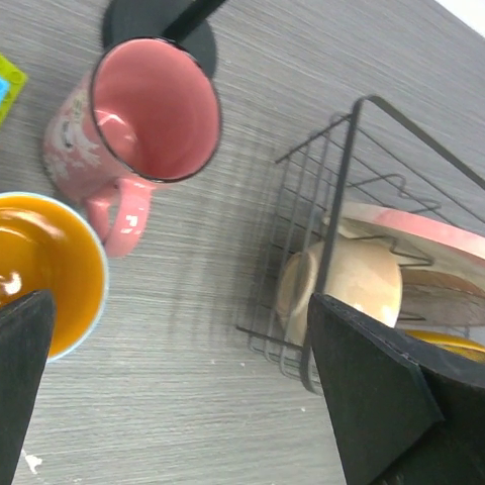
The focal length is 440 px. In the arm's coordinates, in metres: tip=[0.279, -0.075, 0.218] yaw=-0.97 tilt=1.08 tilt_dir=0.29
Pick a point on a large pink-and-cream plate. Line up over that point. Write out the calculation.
Large pink-and-cream plate: at (474, 258)
Going straight down, the gripper lands at: (86, 297)
Gap right in the picture: about 0.259 m
Gap up in the picture: about 0.027 m
Picture right, in the arm's axes = (cos(yaw), sin(yaw)) = (cos(-0.97), sin(-0.97)) = (0.565, -0.825)
Picture up, in the arm's axes = (-sin(yaw), cos(yaw)) = (0.825, 0.565)
Move = gap right * picture right + gap up * picture up = 0.259 * (0.565, -0.825) + 0.027 * (0.825, 0.565) = (0.169, -0.198) m
New position = tip + move = (0.279, -0.075) + (0.169, -0.198) = (0.448, -0.273) m
Length of the move = sqrt(0.169^2 + (-0.198)^2) = 0.260 m
Lined up already (within 0.02 m)? 0.260 >= 0.02, so no
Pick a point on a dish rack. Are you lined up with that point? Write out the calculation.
Dish rack: at (346, 167)
Going straight down, the gripper lands at: (86, 297)
Gap right in the picture: about 0.201 m
Gap up in the picture: about 0.101 m
Picture right, in the arm's axes = (cos(yaw), sin(yaw)) = (cos(-0.97), sin(-0.97)) = (0.565, -0.825)
Picture up, in the arm's axes = (-sin(yaw), cos(yaw)) = (0.825, 0.565)
Move = gap right * picture right + gap up * picture up = 0.201 * (0.565, -0.825) + 0.101 * (0.825, 0.565) = (0.197, -0.109) m
New position = tip + move = (0.279, -0.075) + (0.197, -0.109) = (0.476, -0.184) m
Length of the move = sqrt(0.197^2 + (-0.109)^2) = 0.225 m
Lined up (within 0.02 m)? 0.225 >= 0.02, so no
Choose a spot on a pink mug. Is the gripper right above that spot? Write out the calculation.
Pink mug: at (131, 135)
Going straight down, the gripper lands at: (86, 297)
Gap right in the picture: about 0.063 m
Gap up in the picture: about 0.130 m
Picture right, in the arm's axes = (cos(yaw), sin(yaw)) = (cos(-0.97), sin(-0.97)) = (0.565, -0.825)
Picture up, in the arm's axes = (-sin(yaw), cos(yaw)) = (0.825, 0.565)
Move = gap right * picture right + gap up * picture up = 0.063 * (0.565, -0.825) + 0.130 * (0.825, 0.565) = (0.143, 0.021) m
New position = tip + move = (0.279, -0.075) + (0.143, 0.021) = (0.422, -0.054) m
Length of the move = sqrt(0.143^2 + 0.021^2) = 0.145 m
Lined up (within 0.02 m)? 0.145 >= 0.02, so no
